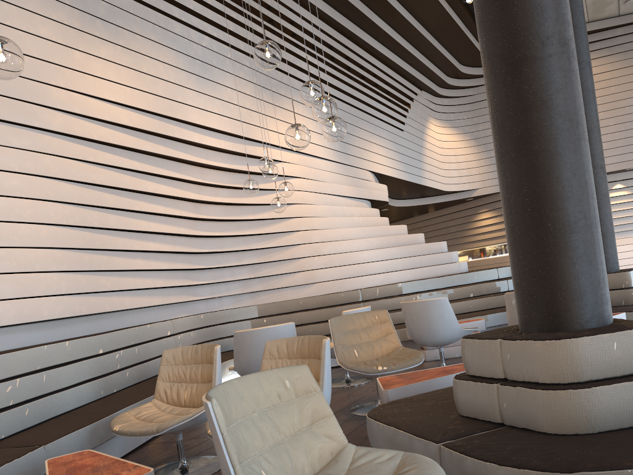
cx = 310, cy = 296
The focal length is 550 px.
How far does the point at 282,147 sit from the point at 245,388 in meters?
5.65

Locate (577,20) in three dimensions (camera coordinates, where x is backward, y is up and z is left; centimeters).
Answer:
(-597, 302, -292)

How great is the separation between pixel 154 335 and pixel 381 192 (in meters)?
5.38

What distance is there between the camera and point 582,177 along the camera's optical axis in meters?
2.22

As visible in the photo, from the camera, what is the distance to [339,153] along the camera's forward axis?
8.49 meters

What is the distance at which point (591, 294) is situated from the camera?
2215 mm

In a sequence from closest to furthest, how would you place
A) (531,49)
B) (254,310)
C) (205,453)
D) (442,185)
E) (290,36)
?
(531,49), (205,453), (254,310), (290,36), (442,185)

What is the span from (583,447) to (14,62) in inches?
103

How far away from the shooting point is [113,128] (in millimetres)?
4767

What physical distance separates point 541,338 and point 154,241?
420cm

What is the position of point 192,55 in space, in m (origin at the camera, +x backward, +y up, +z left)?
(-5.72, 2.53, 1.23)

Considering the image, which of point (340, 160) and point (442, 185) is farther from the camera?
point (442, 185)

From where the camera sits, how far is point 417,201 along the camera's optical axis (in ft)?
46.1

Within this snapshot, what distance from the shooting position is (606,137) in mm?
12991

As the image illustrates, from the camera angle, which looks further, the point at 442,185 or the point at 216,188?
the point at 442,185

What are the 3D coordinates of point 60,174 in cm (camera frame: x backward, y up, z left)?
(-426, 96, 195)

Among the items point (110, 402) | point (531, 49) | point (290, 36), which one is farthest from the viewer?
point (290, 36)

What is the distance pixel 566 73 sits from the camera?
7.24 feet

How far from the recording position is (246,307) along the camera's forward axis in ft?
23.5

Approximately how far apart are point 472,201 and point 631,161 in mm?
3782

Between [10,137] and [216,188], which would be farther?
[216,188]

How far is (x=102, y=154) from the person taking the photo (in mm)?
4673

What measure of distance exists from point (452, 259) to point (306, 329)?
2.79m
